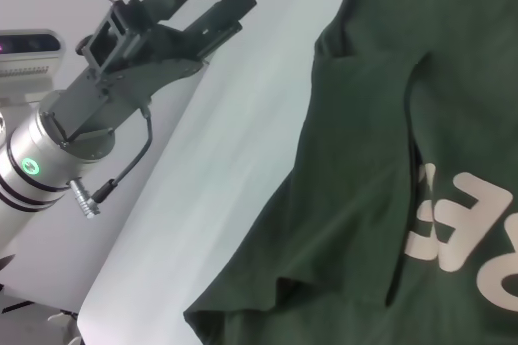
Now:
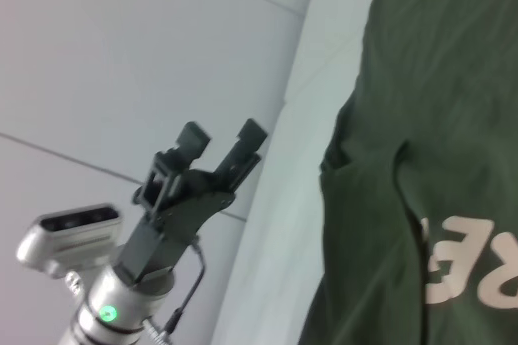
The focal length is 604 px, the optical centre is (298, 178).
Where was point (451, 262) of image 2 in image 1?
[453, 230]
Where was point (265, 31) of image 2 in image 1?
out of view
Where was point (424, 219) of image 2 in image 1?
[431, 165]
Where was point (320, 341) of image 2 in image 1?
[271, 243]
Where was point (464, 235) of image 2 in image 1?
[475, 201]
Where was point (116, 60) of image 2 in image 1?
out of view
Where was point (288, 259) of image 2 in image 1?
[251, 130]
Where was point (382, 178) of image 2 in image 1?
[389, 90]
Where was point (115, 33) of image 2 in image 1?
out of view
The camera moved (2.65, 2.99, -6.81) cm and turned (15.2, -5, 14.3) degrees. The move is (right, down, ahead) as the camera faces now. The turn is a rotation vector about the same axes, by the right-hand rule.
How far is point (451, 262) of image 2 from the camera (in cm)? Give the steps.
In image 1: (453, 230)
Lens distortion: small
Corrected for the turn = (453, 230) rotated by (-15.2, 5, -14.3) degrees = (550, 350)
Shift in x = 550 - 451 = 99 px
Pixels from centre = 550 - 298 = 252 px
Depth = (focal length * move right - pixels from centre * move ahead) / shift = (604 * 2.65 - 252 * (-6.81)) / 99 = (1600.6 - (-1716.12)) / 99 = 3316.72 / 99 = 33.5 cm
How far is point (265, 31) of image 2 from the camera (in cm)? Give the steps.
In image 1: out of view, so can't triangulate
Estimated depth ≈ 105.3 cm
